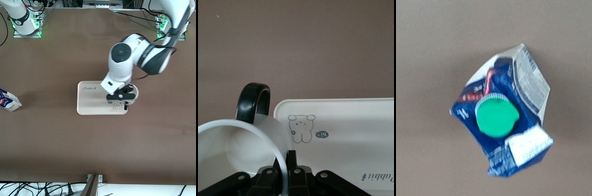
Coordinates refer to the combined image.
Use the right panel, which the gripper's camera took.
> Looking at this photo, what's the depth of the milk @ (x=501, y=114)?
roughly 10.8 inches
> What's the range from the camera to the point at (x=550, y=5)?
roughly 17.2 inches
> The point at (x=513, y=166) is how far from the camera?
roughly 11.0 inches
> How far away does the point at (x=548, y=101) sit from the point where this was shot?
roughly 18.4 inches
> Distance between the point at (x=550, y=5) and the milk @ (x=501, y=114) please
roughly 8.4 inches
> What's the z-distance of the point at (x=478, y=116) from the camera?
roughly 10.9 inches
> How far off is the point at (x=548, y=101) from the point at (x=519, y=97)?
roughly 7.1 inches
